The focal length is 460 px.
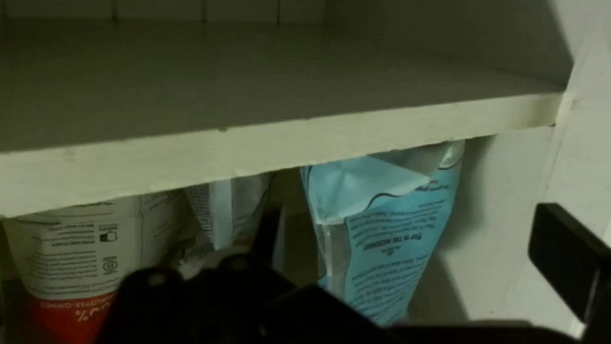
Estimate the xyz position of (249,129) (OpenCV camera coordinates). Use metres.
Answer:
(-0.020, -0.016, 0.170)

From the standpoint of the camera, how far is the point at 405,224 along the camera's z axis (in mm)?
267

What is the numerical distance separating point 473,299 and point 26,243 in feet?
1.07

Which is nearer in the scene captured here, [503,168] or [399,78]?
[399,78]

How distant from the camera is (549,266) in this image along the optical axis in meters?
0.15

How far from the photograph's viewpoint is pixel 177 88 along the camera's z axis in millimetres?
212

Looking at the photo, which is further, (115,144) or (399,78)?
(399,78)

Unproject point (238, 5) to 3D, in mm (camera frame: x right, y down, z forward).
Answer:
(-68, -169, 468)

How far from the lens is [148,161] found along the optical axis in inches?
6.11

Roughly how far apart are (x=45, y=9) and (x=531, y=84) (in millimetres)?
377

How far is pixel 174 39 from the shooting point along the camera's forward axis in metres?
0.34

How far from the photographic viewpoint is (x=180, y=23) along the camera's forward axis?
42.1cm

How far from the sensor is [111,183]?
0.15 metres

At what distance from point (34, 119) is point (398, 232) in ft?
0.62

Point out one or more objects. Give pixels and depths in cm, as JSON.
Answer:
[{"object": "light-blue printed bag", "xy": [385, 236], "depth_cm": 26.3}]

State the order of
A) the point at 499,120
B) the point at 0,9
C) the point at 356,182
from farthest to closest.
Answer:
the point at 0,9 > the point at 499,120 > the point at 356,182

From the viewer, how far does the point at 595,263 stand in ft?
0.40

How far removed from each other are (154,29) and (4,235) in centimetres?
18.7
